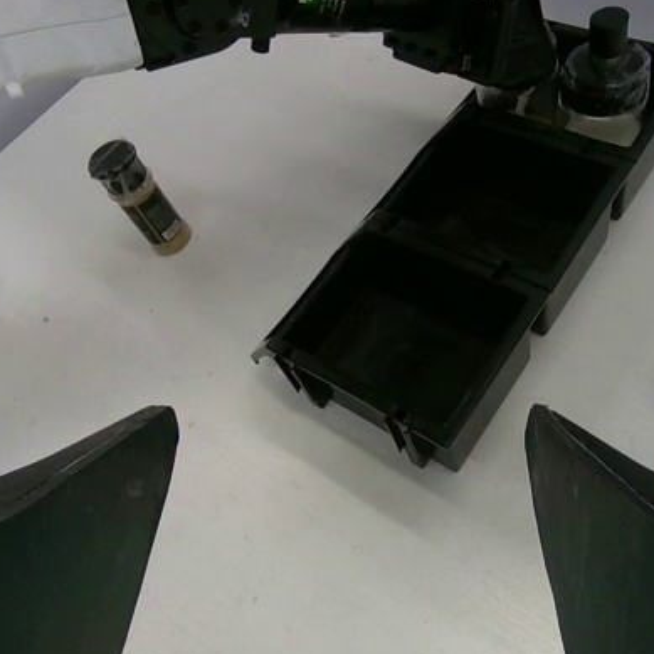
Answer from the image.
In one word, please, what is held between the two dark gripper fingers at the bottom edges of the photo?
Nothing
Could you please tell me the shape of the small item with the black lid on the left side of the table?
It is shaped like a cylinder.
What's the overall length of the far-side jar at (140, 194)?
4.3 inches
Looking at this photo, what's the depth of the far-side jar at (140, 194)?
21.3 inches
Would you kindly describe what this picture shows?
A pale tabletop holds a row of black bins, with bottles at the far end and a small black-lidded jar off to the left, while a black robotic arm reaches across the top and two dark gripper fingers show in the foreground.
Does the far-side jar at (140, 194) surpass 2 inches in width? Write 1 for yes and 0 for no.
0
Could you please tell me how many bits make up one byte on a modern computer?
Eight bits
